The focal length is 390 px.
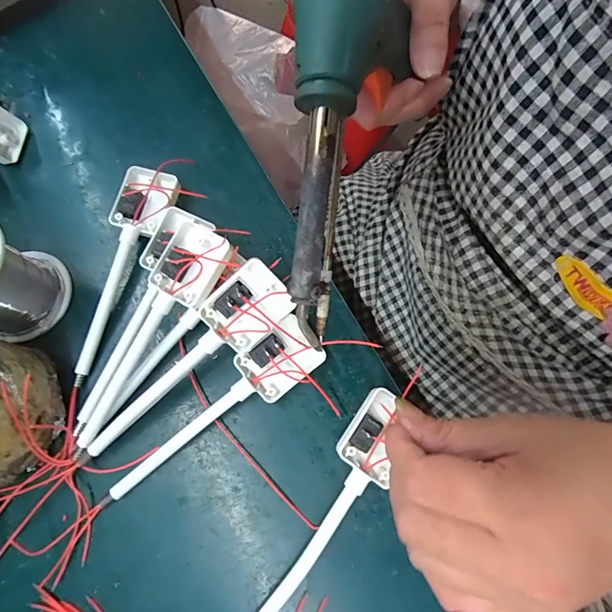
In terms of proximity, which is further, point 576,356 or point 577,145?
point 576,356

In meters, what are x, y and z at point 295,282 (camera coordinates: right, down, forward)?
(-0.005, -0.010, 0.174)

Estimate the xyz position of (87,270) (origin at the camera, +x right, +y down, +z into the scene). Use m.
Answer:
(-0.159, -0.026, 0.282)

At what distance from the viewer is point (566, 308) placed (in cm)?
21.8

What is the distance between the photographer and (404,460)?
17.1 centimetres

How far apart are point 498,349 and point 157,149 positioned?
11.99 inches

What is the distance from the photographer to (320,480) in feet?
0.765

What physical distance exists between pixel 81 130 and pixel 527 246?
0.343 meters

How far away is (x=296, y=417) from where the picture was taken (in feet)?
0.807

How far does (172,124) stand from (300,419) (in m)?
0.253

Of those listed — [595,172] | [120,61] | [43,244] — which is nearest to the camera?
[595,172]

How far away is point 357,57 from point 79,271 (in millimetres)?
236

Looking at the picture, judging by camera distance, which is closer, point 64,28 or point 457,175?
point 457,175

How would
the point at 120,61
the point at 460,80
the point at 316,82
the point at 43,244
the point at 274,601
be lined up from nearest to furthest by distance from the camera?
the point at 316,82, the point at 274,601, the point at 460,80, the point at 43,244, the point at 120,61

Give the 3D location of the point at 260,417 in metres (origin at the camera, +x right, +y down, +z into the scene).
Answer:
(-0.029, 0.071, 0.247)

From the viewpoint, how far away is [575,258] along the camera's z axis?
0.669 ft

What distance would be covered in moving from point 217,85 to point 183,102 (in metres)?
0.303

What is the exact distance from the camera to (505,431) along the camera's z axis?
17.7cm

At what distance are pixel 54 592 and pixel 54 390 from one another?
0.372 ft

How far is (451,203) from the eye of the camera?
1.030 feet

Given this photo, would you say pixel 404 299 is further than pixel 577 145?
Yes

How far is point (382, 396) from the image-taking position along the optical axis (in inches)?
8.99

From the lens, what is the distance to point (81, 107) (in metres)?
0.325
